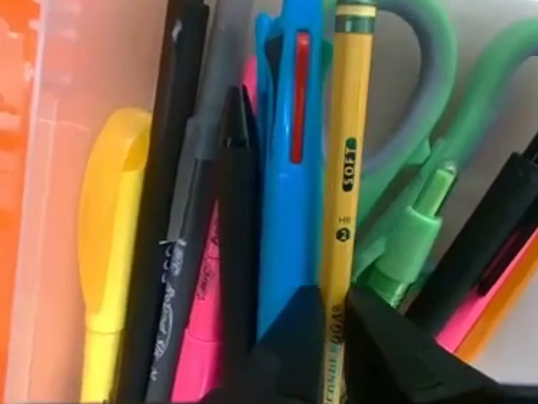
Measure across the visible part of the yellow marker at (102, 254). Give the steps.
Real size ≈ 1.4 cm
Endpoints: (77, 251), (131, 258)
Size in the image = √((131 - 77)² + (258 - 251)²) = 54 px
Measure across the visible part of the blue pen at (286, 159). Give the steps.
Real size ≈ 1.3 cm
Endpoints: (263, 159), (322, 159)
Size in the image = 322 - 263 = 59 px
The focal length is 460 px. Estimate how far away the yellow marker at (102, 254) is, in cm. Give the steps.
Depth = focal length × real size / size in the image = 460 × 1.4 / 54 = 11.9 cm
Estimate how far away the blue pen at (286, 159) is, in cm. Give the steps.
Depth = focal length × real size / size in the image = 460 × 1.3 / 59 = 10.1 cm
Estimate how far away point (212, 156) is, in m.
0.114
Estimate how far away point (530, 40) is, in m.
0.105
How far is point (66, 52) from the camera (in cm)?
11.6
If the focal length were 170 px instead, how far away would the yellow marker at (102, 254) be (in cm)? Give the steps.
Depth = focal length × real size / size in the image = 170 × 1.4 / 54 = 4.4 cm
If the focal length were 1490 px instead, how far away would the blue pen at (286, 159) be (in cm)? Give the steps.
Depth = focal length × real size / size in the image = 1490 × 1.3 / 59 = 32.8 cm
